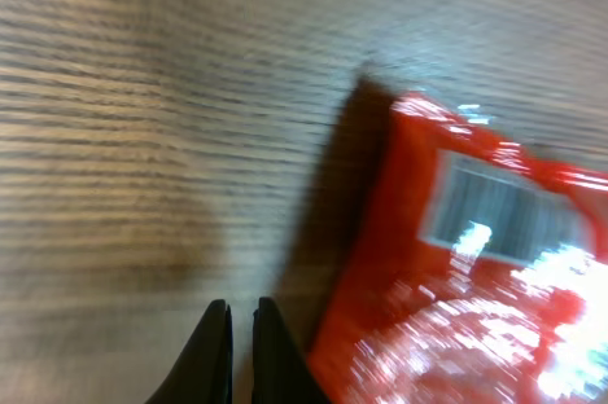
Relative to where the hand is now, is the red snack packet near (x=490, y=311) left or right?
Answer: right
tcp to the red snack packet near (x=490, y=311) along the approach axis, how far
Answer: around 0.6 centimeters
